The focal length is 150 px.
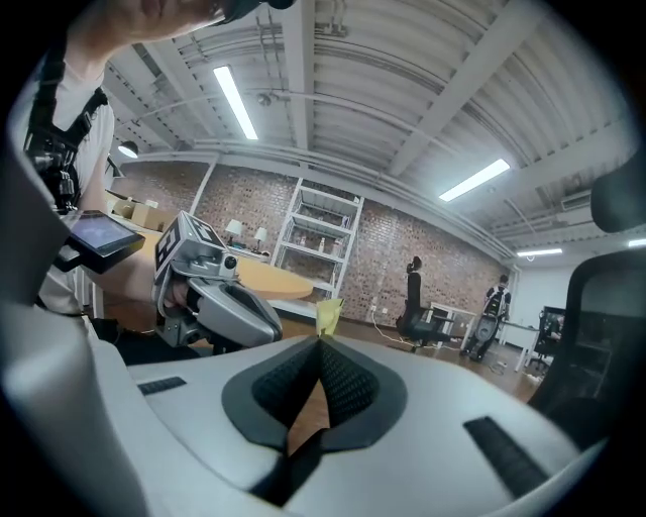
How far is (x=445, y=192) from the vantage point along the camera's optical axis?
1729 mm

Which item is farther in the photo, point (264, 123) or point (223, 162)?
point (223, 162)

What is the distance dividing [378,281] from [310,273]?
1204 mm

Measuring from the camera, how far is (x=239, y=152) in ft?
8.669

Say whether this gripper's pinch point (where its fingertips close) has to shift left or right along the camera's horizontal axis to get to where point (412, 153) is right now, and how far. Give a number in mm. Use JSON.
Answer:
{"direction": "right", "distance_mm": 1275}

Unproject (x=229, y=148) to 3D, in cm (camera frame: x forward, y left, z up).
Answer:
(236.1, 174.6, 212.1)

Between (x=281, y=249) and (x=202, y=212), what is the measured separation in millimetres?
1951

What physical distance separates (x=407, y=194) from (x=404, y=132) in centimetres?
106.3

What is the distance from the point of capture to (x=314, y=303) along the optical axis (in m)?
2.480

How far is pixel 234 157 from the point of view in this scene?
265.9 centimetres

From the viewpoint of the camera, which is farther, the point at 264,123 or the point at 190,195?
the point at 190,195

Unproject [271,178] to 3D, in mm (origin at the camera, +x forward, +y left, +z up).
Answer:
(2647, 914, 1507)

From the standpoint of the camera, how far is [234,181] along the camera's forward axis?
2639 mm

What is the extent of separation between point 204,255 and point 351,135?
274.4 cm

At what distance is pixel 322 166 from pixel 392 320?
3.051m

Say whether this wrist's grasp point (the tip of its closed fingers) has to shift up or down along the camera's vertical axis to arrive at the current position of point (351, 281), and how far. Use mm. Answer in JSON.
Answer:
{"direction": "down", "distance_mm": 358}

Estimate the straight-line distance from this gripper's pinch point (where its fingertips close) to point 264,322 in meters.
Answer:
0.045

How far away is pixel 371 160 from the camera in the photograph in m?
2.421

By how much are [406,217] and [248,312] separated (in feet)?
10.618

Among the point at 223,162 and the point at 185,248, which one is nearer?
the point at 185,248

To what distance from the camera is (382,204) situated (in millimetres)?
2711

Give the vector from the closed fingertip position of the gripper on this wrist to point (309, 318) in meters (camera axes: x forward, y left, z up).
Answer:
(2.127, 0.142, -0.880)

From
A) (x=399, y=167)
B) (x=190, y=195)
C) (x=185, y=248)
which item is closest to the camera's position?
(x=185, y=248)

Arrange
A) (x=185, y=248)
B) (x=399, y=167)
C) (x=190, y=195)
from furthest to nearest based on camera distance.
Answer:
(x=190, y=195), (x=399, y=167), (x=185, y=248)

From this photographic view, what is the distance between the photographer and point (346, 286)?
2.579 metres

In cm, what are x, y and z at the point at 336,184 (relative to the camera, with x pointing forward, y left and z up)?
(268.7, -32.6, 136.9)

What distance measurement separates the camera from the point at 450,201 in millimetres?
2324
